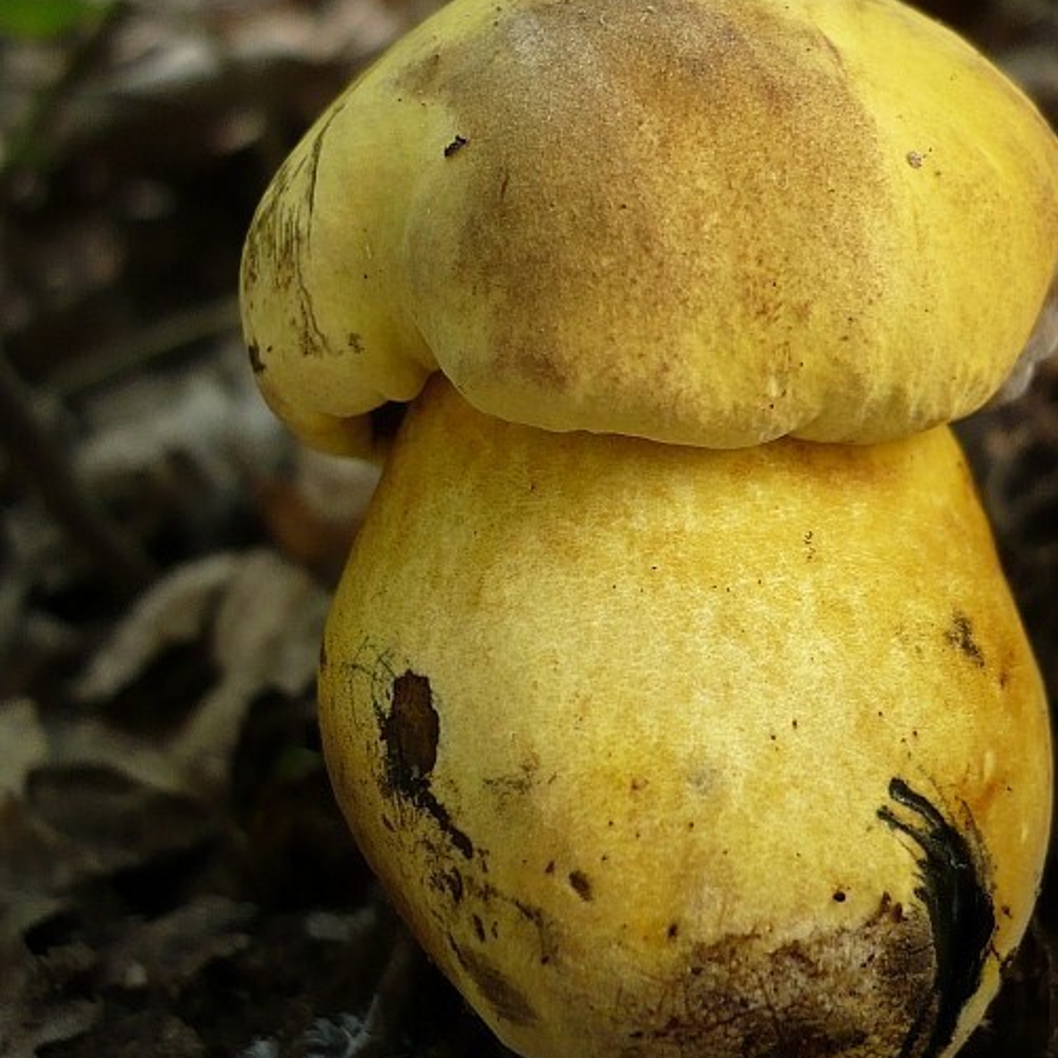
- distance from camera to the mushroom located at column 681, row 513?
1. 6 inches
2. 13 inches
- 1
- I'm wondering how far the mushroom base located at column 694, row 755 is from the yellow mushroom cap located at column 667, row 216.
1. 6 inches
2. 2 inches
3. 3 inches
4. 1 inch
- 2
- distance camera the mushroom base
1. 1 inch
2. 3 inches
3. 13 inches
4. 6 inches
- 4
